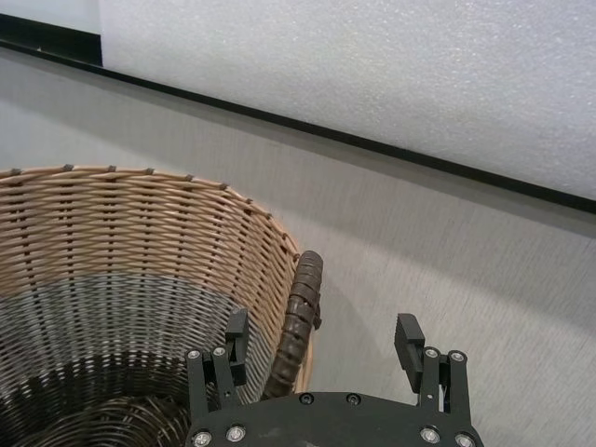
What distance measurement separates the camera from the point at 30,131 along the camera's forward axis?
2.566ft

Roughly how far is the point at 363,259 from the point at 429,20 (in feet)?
0.884

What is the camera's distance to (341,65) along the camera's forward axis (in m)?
0.387

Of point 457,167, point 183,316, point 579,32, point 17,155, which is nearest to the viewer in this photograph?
point 579,32

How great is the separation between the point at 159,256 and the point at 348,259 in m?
0.232

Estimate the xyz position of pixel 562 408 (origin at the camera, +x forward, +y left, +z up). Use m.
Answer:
(0.398, -0.290, -0.200)

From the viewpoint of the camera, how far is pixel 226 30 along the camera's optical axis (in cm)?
44.4

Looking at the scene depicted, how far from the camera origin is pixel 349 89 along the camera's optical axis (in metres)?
0.391

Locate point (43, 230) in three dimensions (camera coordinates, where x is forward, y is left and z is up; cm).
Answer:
(36.1, 25.3, -0.5)

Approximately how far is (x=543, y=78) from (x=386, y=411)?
319 mm

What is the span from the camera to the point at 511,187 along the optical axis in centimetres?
33.4

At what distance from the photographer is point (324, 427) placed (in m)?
0.104

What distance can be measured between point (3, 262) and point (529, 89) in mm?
501

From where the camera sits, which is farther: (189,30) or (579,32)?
(189,30)

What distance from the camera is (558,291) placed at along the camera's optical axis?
36.6 cm

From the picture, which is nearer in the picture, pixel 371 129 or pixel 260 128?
pixel 371 129

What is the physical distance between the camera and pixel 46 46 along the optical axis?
64.6 centimetres

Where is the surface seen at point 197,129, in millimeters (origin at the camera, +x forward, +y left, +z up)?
(544, 149, 142)

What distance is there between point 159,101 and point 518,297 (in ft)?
1.813

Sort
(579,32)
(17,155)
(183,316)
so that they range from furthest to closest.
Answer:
(17,155), (183,316), (579,32)

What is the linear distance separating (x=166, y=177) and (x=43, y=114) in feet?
1.764

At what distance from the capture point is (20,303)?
0.365 m

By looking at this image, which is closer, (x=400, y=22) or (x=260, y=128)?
(x=400, y=22)
